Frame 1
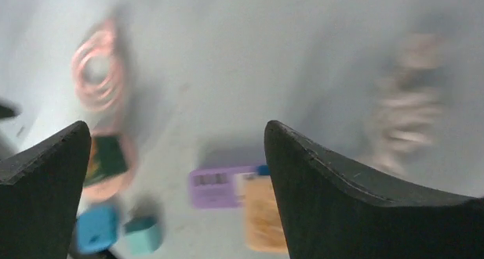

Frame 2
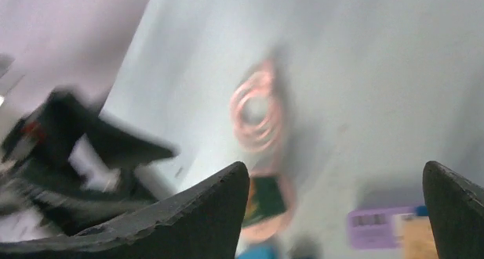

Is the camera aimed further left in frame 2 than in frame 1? Yes.
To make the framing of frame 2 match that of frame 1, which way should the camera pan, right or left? Right.
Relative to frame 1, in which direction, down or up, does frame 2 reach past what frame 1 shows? Up.
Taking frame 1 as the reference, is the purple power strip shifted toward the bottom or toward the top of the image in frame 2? Toward the bottom.
